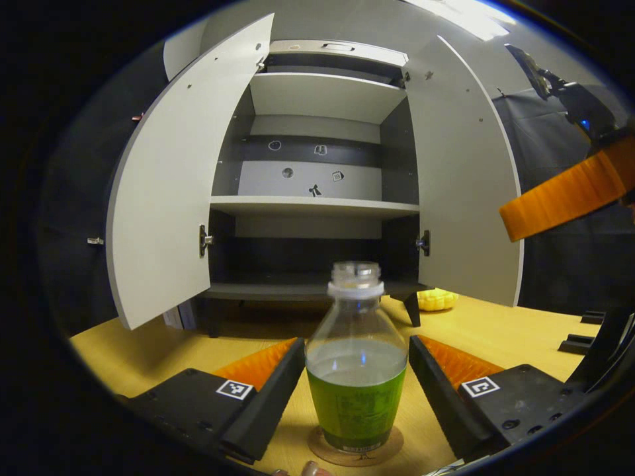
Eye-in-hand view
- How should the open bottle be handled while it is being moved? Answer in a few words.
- Keep it upright, grip gently
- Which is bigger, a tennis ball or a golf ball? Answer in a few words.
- A tennis ball
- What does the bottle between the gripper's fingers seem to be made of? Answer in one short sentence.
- It seems to be made of clear plastic.
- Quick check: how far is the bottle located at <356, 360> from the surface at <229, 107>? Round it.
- 57 centimeters
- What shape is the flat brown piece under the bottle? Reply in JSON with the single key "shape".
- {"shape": "round"}
